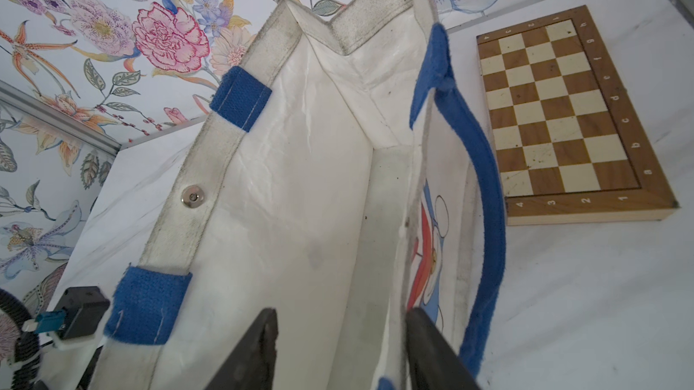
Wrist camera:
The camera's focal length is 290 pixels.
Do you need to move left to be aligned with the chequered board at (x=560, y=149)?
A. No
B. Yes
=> A
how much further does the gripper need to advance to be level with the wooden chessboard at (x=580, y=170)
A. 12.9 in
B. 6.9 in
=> B
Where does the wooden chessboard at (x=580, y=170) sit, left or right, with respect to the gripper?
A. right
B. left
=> A
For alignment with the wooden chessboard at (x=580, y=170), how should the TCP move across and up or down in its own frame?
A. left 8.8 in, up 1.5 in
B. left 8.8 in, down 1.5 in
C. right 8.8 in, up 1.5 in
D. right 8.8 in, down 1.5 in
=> D
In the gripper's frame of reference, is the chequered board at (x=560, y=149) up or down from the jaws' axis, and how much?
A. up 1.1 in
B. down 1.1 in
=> B
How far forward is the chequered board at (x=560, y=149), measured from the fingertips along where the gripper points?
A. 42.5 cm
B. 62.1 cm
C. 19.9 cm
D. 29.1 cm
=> C
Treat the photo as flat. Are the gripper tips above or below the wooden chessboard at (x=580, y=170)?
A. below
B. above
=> A
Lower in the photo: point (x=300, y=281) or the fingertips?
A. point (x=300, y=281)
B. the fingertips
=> B
